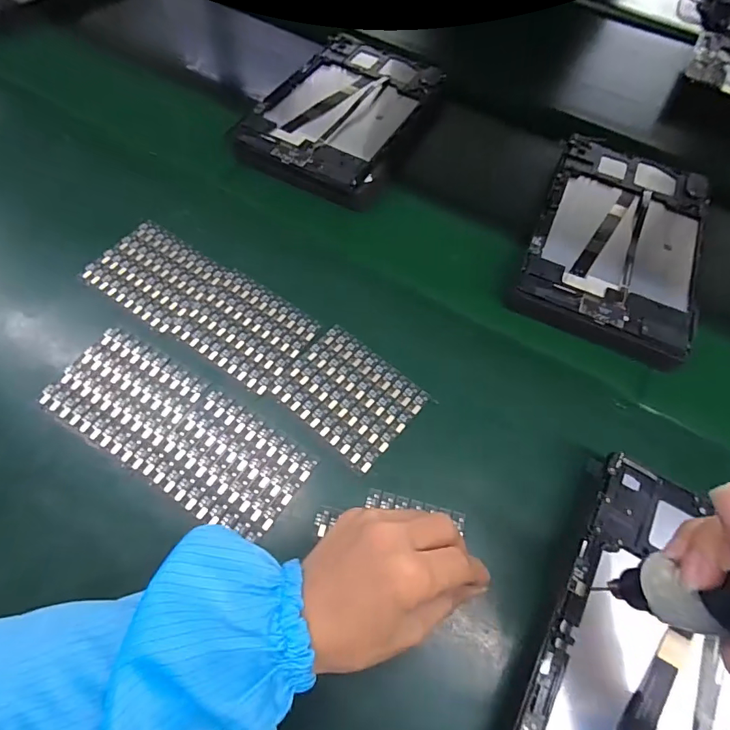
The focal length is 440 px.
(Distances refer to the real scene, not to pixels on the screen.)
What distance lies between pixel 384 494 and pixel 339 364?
0.109 m

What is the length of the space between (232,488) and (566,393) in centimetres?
27.1

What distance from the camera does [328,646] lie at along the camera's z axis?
0.729 feet

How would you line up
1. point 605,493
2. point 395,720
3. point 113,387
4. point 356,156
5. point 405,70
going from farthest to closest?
point 405,70 → point 356,156 → point 113,387 → point 605,493 → point 395,720

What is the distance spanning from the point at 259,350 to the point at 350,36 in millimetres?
460

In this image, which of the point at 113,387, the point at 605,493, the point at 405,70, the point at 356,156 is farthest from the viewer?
the point at 405,70

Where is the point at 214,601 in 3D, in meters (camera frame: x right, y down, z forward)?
(-0.079, 0.123, 0.229)

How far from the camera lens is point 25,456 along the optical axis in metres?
0.330

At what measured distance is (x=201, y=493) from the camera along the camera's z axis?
0.308m

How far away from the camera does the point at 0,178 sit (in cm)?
54.1

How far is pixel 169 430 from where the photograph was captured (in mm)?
325

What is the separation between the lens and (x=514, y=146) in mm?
579

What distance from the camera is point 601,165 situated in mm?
465

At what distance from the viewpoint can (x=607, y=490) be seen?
0.299 metres

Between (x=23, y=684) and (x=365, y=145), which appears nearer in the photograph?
(x=23, y=684)

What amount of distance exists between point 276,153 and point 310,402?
0.265 meters

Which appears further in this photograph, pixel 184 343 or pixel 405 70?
pixel 405 70

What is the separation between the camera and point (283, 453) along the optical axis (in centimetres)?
32.2

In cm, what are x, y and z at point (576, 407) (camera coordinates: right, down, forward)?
(17.1, 3.4, 35.5)

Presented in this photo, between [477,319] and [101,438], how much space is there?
315mm

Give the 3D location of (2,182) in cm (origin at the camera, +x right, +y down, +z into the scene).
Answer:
(-44.8, -22.5, 54.3)

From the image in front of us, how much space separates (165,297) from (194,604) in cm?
25.0

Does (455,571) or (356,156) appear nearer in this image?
(455,571)
